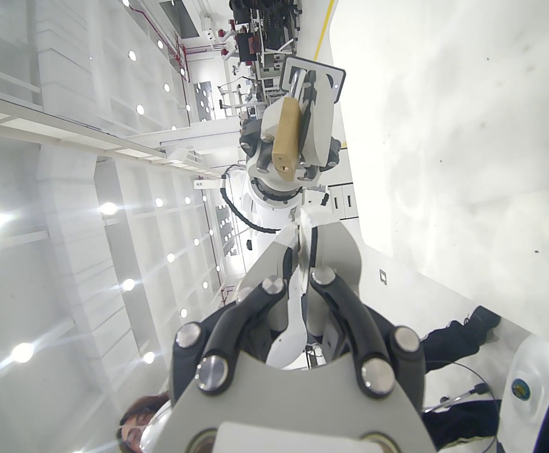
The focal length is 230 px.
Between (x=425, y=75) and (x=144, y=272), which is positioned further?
(x=144, y=272)

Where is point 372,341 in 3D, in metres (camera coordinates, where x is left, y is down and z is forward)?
(-0.032, 0.037, 0.072)

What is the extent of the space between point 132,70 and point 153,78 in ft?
2.709

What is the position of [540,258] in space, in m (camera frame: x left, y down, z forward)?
(-0.246, 0.030, 0.181)

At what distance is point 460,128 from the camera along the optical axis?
237 millimetres

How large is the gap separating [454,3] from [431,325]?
5.697ft

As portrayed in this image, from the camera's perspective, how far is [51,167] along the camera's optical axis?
3454 millimetres

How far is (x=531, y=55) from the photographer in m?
0.147

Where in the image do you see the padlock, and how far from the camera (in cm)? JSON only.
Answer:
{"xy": [284, 134], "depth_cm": 18.7}

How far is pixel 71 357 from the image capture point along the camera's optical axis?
3.732 meters

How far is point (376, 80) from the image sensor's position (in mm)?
403

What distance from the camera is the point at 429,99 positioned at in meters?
0.278

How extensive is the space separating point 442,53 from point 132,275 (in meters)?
5.849

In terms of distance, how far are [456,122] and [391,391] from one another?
1.004ft

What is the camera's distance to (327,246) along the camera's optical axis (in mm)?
112

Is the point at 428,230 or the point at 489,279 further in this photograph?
the point at 428,230

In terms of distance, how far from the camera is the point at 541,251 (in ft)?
0.587

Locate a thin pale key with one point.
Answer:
[303, 230]

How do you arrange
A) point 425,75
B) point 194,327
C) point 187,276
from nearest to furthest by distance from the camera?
point 194,327 → point 425,75 → point 187,276
